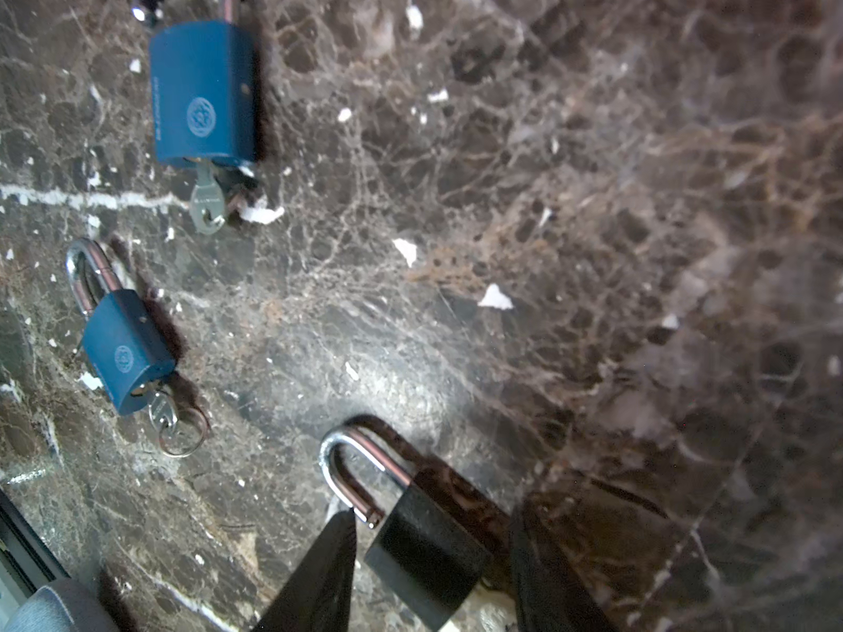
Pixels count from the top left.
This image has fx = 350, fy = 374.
(1) Keeping the key at pixel (163,410) visible while masking the black padlock at pixel (426,552), from which side of the image should a card slide in: left or right? Return JSON.
Solution: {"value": "right"}
(2) If the photo were cut along a vertical line running between the key at pixel (163,410) and the black padlock at pixel (426,552), which piece would hold the black padlock at pixel (426,552), the right or left one? Return JSON.
Solution: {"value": "right"}
(3) Is the claim 'the black padlock at pixel (426,552) is nearer the camera than the key at pixel (163,410)' true? Return JSON.
Solution: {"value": "yes"}
